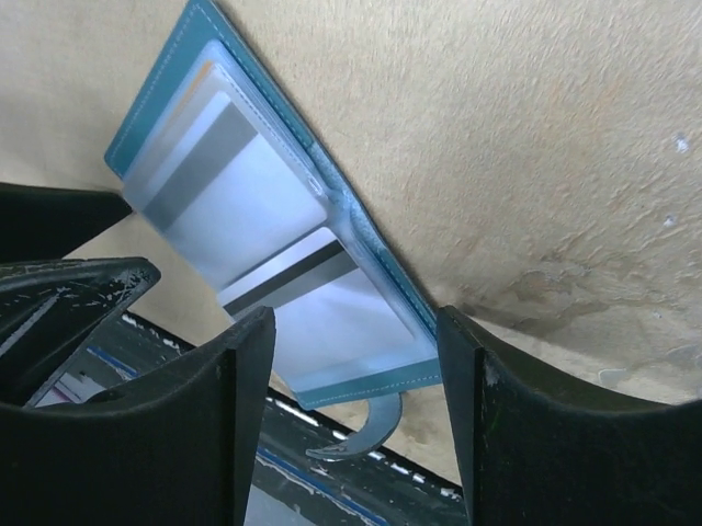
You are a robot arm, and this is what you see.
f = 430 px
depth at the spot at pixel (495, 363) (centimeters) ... 9.2
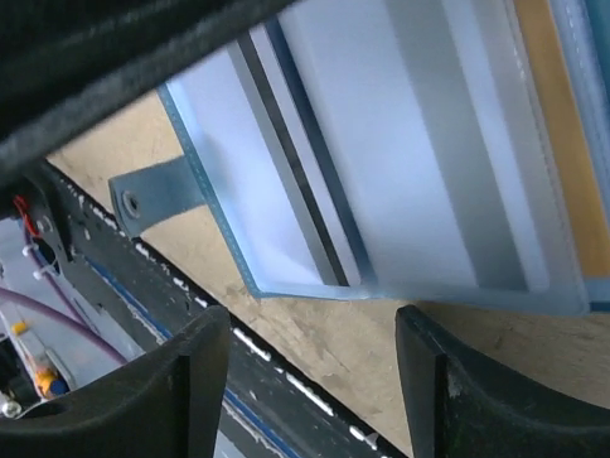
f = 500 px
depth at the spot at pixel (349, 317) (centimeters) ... 17.4
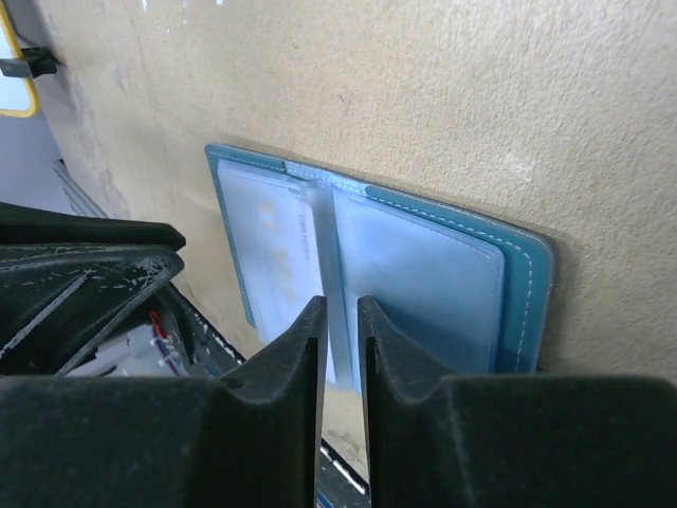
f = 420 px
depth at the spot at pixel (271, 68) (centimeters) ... 14.3
